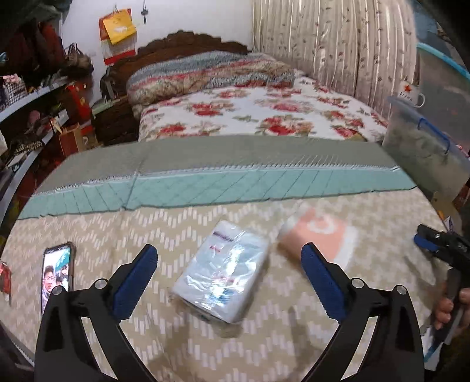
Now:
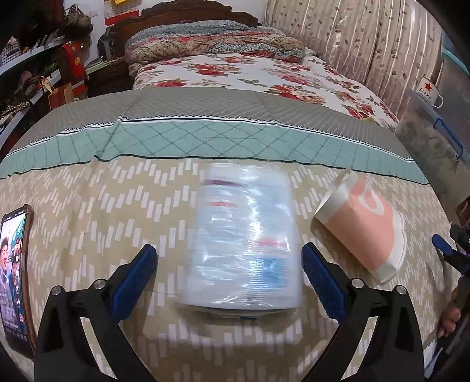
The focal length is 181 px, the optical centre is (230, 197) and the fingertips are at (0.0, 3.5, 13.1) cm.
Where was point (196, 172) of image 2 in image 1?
[196, 216]
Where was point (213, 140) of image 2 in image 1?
[207, 189]
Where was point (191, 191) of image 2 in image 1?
[193, 230]
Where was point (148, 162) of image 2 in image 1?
[162, 211]
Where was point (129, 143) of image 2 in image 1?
[146, 196]
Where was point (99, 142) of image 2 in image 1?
[122, 195]
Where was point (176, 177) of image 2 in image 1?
[182, 220]
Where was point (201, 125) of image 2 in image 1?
[198, 178]
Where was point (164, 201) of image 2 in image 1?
[175, 237]
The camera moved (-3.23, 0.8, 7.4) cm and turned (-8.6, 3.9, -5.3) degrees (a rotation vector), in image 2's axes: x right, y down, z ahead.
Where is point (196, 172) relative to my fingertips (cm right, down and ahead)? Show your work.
In image 1: (196, 216)
Lens distortion: too large to triangulate
Depth by eye ≈ 16.4 cm
Right of the camera = (x - centre x) × depth / focal length = (196 - 230) × 16.4 / 181 = -3.1 cm
Down from the camera = (y - centre y) × depth / focal length = (172 - 197) × 16.4 / 181 = -2.3 cm
From the fingertips = (right, down, depth) - fingertips = (-3.1, -2.3, 16.4) - (0.0, 3.5, 13.1) = (-3.1, -5.8, 3.3) cm
Is that point where the fingertips would close? no
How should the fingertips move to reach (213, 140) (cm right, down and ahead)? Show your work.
In image 1: (207, 189)
Lens distortion: too large to triangulate
Depth by eye ≈ 19.9 cm
Right of the camera ≈ -2.0 cm
Down from the camera ≈ -6.6 cm
From the fingertips = (right, down, depth) - fingertips = (-2.0, -6.6, 19.9) - (0.0, 3.5, 13.1) = (-2.0, -10.1, 6.8) cm
Is that point where the fingertips would close? no
